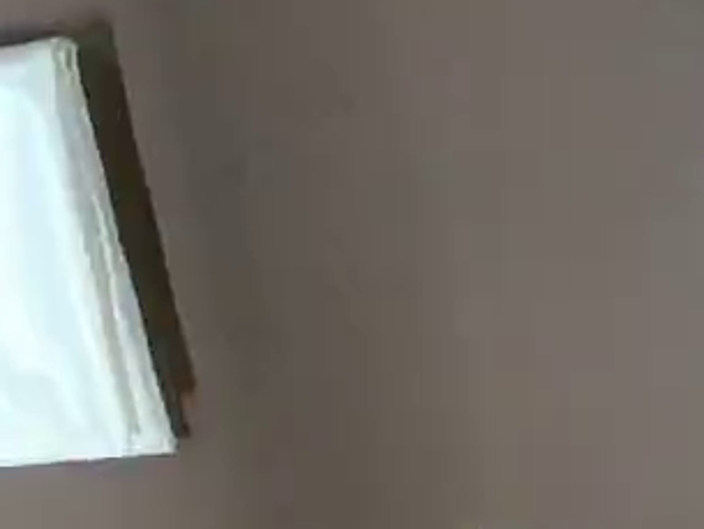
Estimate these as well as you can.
How far apart, point to point, are the spot at pixel 176,375 and the spot at pixel 525,458, in mm? Leave out the unit. Answer: 196
Can you tell if the spot at pixel 432,354 is more than 200 mm away from the camera? (Y/N) Answer: Y
Estimate how far from the lens the spot at pixel 527,280 is. Report lengths in mm. Leave out the unit. Answer: 463
